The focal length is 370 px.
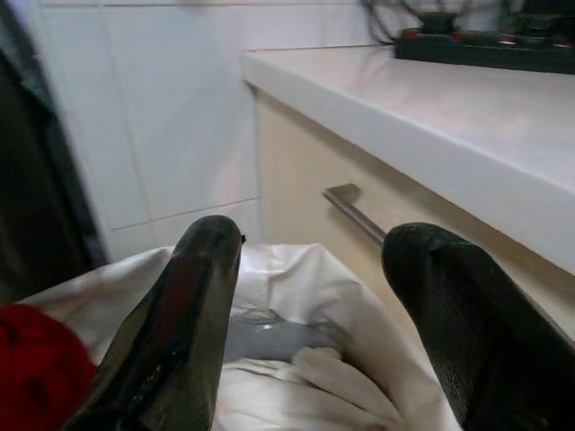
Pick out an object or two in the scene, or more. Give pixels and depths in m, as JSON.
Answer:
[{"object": "cabinet handle", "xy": [355, 211], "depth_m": 0.306}]

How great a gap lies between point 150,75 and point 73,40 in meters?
0.085

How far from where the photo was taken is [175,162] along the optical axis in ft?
1.670

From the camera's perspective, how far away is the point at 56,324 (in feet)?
1.116

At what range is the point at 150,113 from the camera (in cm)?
46.3

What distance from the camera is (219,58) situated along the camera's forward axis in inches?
18.26

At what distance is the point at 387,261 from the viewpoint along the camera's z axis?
4.05 inches

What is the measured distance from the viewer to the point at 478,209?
18.6cm

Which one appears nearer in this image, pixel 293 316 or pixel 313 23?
pixel 293 316

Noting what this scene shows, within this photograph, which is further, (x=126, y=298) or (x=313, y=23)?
(x=313, y=23)

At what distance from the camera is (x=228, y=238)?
0.094 meters

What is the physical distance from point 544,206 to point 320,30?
430 mm

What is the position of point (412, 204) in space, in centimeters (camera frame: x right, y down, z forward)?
(8.4, -0.7, 24.6)

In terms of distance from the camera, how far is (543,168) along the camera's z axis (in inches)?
6.63

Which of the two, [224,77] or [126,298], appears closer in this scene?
[126,298]

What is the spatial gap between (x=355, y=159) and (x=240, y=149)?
0.273 metres

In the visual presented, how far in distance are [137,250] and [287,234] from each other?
23.8 centimetres

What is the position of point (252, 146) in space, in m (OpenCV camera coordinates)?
(-0.054, -0.101, 0.543)
